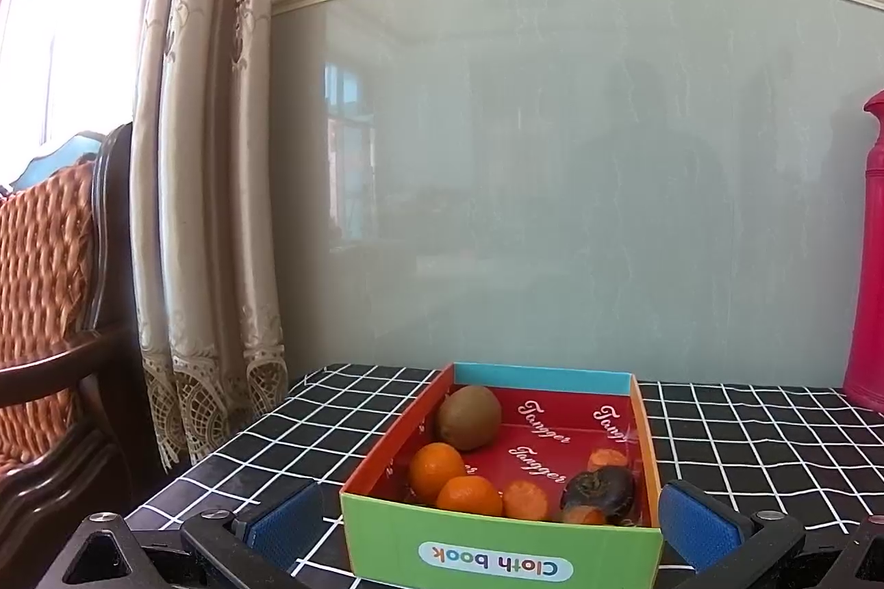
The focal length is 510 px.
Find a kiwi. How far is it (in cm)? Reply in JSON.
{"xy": [470, 416], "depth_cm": 41.2}
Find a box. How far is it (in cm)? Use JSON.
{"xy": [504, 566], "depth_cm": 24.2}
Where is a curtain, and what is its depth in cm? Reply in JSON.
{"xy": [206, 196], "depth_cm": 57.1}
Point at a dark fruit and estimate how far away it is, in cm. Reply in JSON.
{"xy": [598, 490], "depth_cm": 31.3}
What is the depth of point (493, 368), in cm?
46.8
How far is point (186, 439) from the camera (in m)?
0.611
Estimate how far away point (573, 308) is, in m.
0.635
